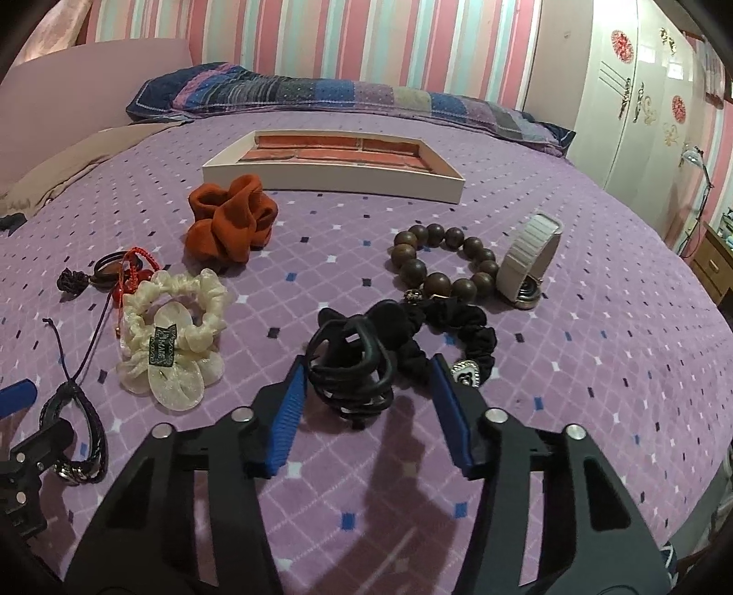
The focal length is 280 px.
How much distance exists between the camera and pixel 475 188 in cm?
41.4

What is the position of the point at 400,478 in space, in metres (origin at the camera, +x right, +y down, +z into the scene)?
(0.016, 0.086, 0.109)

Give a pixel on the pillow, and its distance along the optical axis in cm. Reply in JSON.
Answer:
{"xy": [321, 96], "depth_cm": 94.2}

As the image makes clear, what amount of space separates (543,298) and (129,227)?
0.42 m

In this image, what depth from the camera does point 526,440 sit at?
61 millimetres

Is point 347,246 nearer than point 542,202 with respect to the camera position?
Yes

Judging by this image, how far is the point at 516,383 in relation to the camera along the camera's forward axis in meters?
0.15

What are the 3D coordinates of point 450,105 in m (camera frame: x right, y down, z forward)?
(0.371, -0.812, 1.003)

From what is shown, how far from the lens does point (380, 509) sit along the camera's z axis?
0.324 ft

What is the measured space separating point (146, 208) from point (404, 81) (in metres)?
1.73

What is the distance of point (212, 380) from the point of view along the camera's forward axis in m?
0.13

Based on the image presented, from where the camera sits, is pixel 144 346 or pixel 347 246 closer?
pixel 144 346

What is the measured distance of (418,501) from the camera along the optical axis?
0.10 metres

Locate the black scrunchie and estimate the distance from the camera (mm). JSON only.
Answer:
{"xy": [458, 339], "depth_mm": 169}

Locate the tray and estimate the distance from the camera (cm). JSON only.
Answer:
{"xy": [335, 176], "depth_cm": 30.9}

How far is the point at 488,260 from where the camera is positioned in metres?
0.21

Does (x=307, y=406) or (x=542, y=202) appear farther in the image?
(x=542, y=202)

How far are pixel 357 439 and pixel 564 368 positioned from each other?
14.8 centimetres

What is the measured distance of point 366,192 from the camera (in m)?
0.33

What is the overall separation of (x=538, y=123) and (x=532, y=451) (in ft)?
5.89
